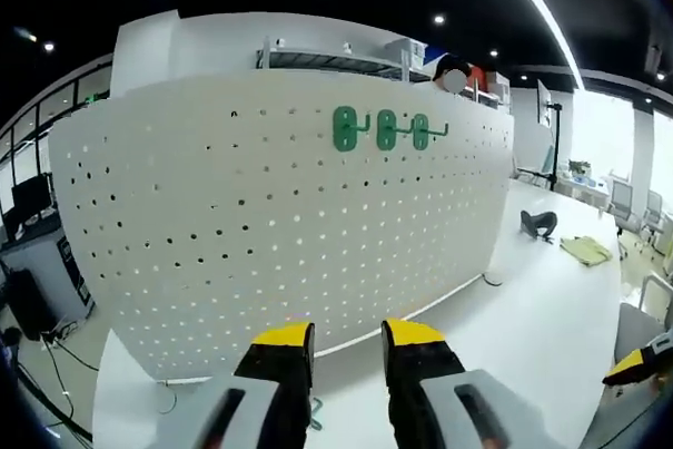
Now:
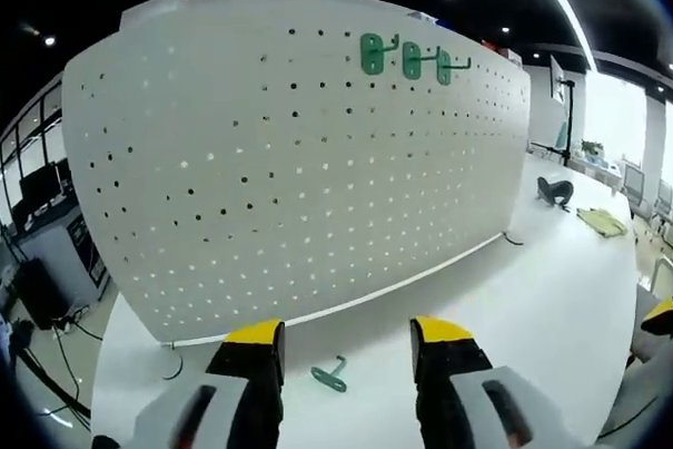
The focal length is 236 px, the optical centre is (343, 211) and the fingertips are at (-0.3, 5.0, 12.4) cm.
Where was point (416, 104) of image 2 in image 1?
[391, 173]
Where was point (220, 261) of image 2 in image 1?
[202, 303]
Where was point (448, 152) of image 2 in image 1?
[424, 211]
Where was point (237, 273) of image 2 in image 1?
[218, 314]
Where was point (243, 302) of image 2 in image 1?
[222, 340]
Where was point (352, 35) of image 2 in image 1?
[323, 112]
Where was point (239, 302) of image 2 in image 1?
[219, 340]
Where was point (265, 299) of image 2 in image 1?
[243, 338]
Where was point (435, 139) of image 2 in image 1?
[411, 202]
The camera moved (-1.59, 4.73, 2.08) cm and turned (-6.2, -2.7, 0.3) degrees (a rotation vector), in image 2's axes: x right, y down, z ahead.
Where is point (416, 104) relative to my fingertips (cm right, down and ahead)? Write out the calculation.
In image 1: (391, 173)
Lens distortion: too large to triangulate
Depth by eye ≈ 23.4 cm
Right of the camera ≈ 8.1 cm
Down from the camera ≈ -11.9 cm
Offset = (right, down, depth) − fingertips = (8.1, -11.9, 23.4) − (-0.3, 5.0, 12.4) = (8.4, -16.9, 11.0) cm
Between the fingers? no
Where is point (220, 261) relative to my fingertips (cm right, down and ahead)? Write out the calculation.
In image 1: (202, 303)
Lens distortion: too large to triangulate
Depth by eye ≈ 21.4 cm
Right of the camera ≈ -12.6 cm
Down from the camera ≈ 5.1 cm
Offset = (right, down, depth) − fingertips = (-12.6, 5.1, 21.4) − (-0.3, 5.0, 12.4) = (-12.3, 0.1, 9.0) cm
Between the fingers? no
